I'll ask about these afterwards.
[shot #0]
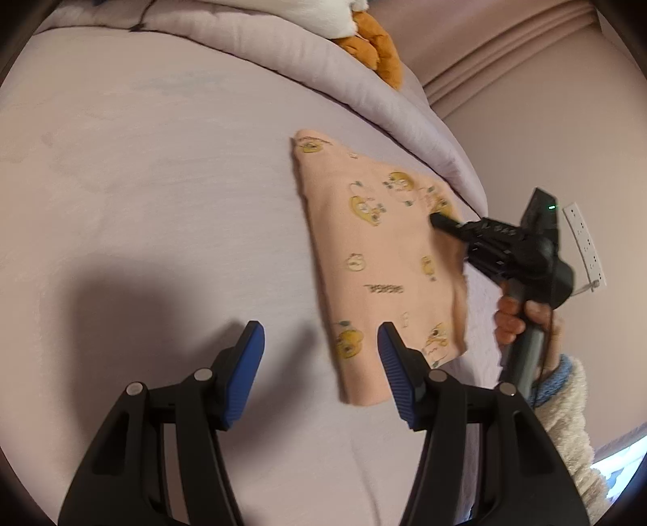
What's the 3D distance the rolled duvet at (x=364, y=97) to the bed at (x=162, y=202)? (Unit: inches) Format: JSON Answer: {"value_in": 14.8}
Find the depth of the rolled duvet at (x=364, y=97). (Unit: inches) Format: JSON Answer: {"value_in": 13.8}
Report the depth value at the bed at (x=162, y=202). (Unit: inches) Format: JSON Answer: {"value_in": 4.9}
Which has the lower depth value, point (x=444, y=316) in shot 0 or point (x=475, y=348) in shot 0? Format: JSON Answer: {"value": "point (x=444, y=316) in shot 0"}
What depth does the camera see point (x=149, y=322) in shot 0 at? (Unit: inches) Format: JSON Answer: {"value_in": 3.9}
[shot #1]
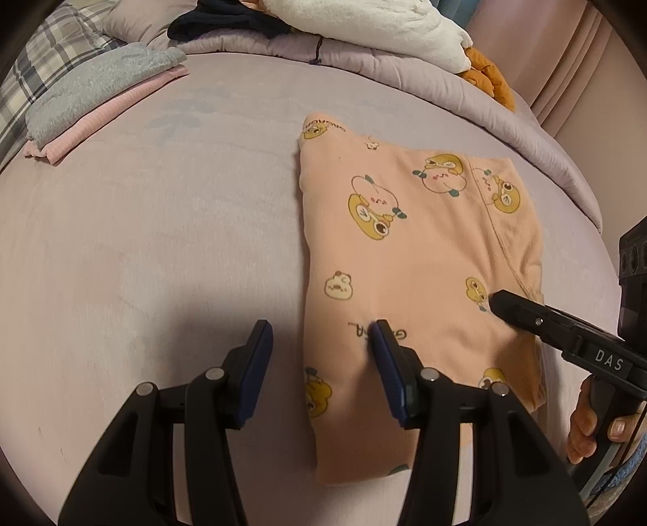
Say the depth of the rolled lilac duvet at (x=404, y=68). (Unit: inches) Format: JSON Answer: {"value_in": 14.0}
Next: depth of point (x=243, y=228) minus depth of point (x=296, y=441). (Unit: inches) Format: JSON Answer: {"value_in": 2.1}
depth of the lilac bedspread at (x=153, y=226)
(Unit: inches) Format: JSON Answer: {"value_in": 5.5}
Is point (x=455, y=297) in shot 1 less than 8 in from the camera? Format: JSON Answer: {"value": true}
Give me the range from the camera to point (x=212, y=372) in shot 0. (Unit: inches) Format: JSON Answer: {"value_in": 3.0}
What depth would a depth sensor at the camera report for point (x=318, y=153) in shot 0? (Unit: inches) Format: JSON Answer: {"value_in": 8.4}
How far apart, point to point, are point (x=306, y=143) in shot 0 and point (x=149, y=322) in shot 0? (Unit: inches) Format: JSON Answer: {"value_in": 7.9}
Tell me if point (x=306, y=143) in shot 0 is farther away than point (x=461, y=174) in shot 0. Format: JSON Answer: {"value": false}
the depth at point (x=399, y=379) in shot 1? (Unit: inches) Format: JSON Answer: {"value_in": 3.0}
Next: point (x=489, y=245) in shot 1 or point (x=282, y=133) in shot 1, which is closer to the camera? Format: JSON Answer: {"value": "point (x=489, y=245) in shot 1"}
